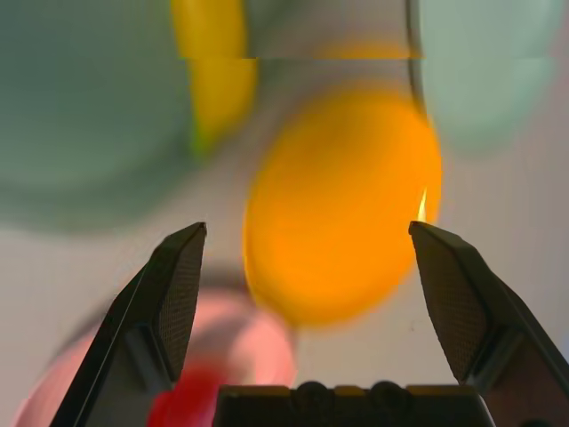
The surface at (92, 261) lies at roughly 20.9 centimetres from the camera.
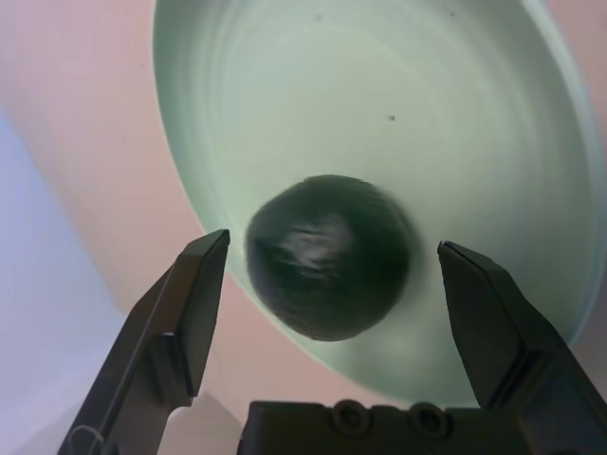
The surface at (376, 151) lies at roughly 13.0 centimetres from the camera.
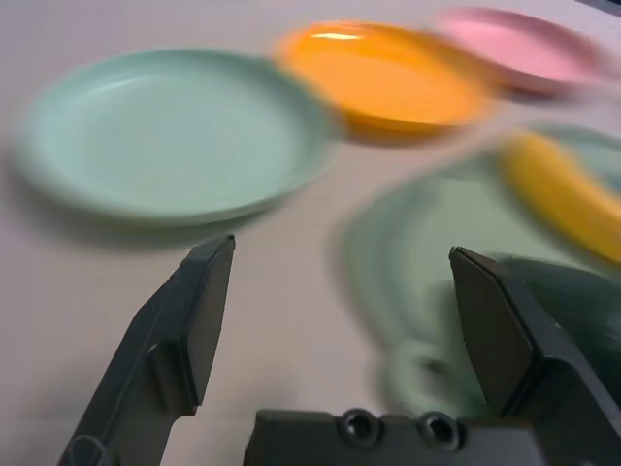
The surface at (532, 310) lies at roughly 8.8 centimetres from the camera.
